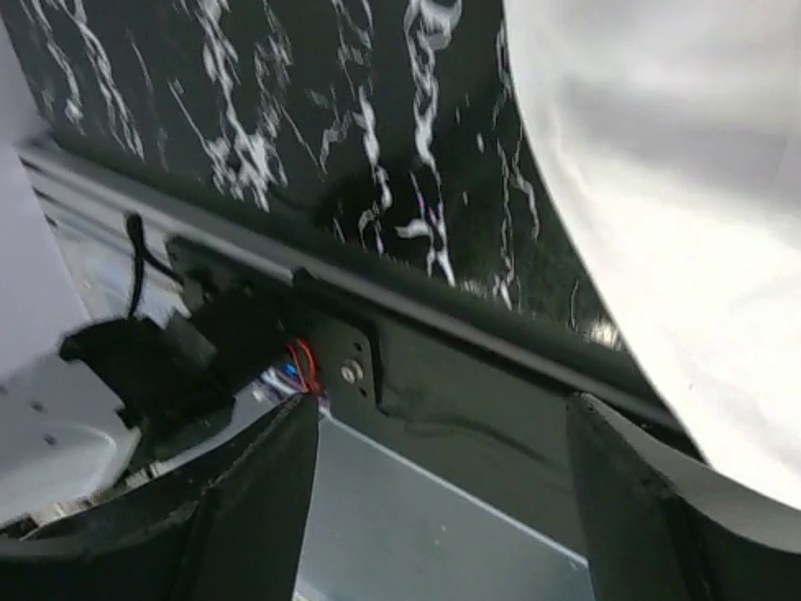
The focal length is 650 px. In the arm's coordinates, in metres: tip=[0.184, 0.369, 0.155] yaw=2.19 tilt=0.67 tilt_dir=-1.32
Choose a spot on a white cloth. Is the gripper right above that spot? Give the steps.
White cloth: at (742, 92)
Spot straight below the gripper: (667, 190)
Gap right in the image ~ 0.018 m
Gap up in the image ~ 0.040 m
Image right, in the arm's axes = (cos(yaw), sin(yaw)) = (cos(2.19), sin(2.19)) = (-0.580, 0.814)
Image up, in the arm's axes = (-sin(yaw), cos(yaw)) = (-0.814, -0.580)
Move = gap right * image right + gap up * image up = 0.018 * (-0.580, 0.814) + 0.040 * (-0.814, -0.580) = (-0.043, -0.009) m
Goal = tip + move = (0.184, 0.369) + (-0.043, -0.009) = (0.141, 0.360) m
Length of the move = sqrt((-0.043)**2 + (-0.009)**2) = 0.044 m
Lined up (within 0.02 m)? 0.044 >= 0.02, so no
